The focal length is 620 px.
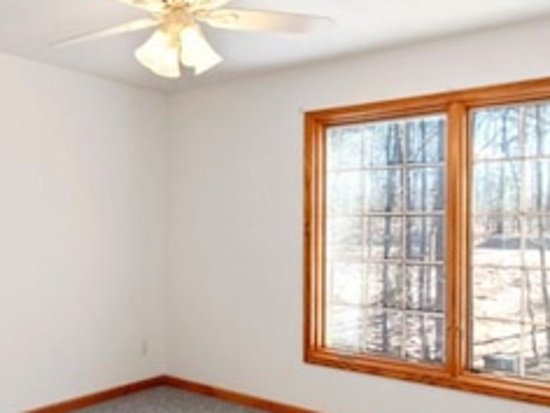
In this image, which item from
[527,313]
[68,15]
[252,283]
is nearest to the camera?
[68,15]

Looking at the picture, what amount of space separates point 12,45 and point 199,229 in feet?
6.56

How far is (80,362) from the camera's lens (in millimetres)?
4235

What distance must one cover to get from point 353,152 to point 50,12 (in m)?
2.23

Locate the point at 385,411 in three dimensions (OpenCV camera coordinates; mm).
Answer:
(621, 1266, 4060)

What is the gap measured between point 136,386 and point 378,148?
2.49 meters

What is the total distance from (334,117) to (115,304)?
6.78 feet

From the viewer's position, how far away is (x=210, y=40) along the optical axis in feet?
12.0

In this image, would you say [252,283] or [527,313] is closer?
[527,313]

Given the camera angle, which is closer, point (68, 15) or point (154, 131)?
point (68, 15)

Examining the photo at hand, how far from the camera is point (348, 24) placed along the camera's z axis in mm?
3567

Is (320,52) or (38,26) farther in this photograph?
(320,52)

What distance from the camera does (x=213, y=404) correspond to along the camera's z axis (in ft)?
14.8

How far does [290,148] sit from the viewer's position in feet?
14.7

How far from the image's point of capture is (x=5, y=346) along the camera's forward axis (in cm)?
368

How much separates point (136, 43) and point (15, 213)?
1.33 metres

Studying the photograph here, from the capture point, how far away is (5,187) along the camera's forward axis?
3706mm

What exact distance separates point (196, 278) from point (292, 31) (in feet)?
8.64

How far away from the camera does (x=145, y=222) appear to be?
4841 millimetres

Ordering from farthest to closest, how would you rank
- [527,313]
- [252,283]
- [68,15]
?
[252,283] → [527,313] → [68,15]

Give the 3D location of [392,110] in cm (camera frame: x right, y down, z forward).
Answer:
(66, -58, 414)

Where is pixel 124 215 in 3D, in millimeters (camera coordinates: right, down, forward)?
(-1180, 71, 4645)

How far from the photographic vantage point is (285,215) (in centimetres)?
448
